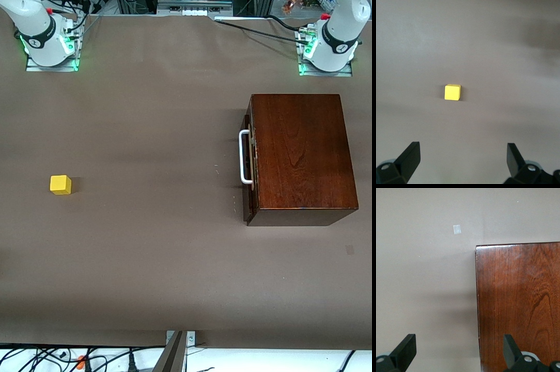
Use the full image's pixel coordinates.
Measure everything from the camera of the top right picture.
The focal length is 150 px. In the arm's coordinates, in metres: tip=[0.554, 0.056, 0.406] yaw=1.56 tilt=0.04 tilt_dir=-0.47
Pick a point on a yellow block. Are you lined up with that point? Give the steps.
Yellow block: at (453, 92)
Going straight down, the gripper lands at: (472, 92)
Offset right in the image ≈ -0.066 m
Offset up in the image ≈ 0.007 m
Image right, in the arm's axes = (cos(yaw), sin(yaw)) = (cos(1.56), sin(1.56)) = (0.011, 1.000)
Image up, in the arm's axes = (-sin(yaw), cos(yaw)) = (-1.000, 0.011)
Move = offset right × image right + offset up × image up = -0.066 × (0.011, 1.000) + 0.007 × (-1.000, 0.011) = (-0.008, -0.066) m
Target = tip + move = (0.554, 0.056) + (-0.008, -0.066) = (0.546, -0.010) m
Distance to move = √((-0.008)² + (-0.066)²) = 0.066 m
Lined up (within 0.02 m)? 0.066 ≥ 0.02, so no
